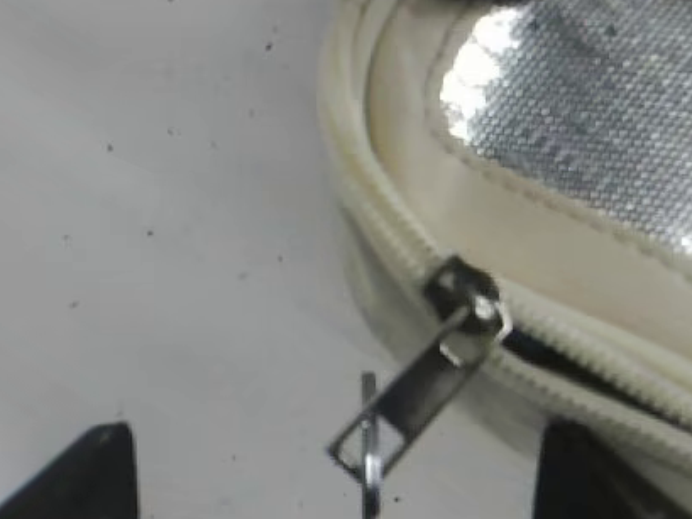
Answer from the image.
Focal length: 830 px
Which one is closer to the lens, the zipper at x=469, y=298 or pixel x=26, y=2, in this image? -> zipper at x=469, y=298
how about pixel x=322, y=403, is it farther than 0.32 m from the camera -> no
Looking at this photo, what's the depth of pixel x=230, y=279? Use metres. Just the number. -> 0.250
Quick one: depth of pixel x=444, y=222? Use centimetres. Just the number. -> 11.1
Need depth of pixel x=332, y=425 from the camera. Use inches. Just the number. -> 9.4
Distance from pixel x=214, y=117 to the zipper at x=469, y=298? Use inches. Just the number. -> 6.9
